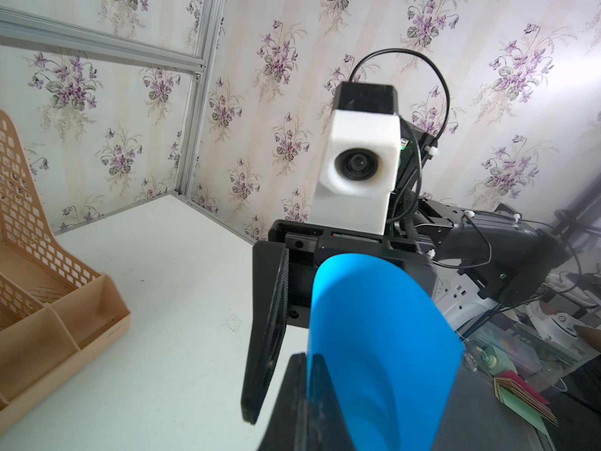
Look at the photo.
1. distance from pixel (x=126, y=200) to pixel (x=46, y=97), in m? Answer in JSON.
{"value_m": 0.313}
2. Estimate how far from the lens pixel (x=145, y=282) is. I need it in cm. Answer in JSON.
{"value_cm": 57.6}
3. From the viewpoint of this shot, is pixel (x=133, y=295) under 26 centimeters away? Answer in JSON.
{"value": false}
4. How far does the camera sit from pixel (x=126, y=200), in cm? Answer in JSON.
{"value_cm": 76.2}
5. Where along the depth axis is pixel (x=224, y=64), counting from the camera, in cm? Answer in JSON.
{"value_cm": 75.6}
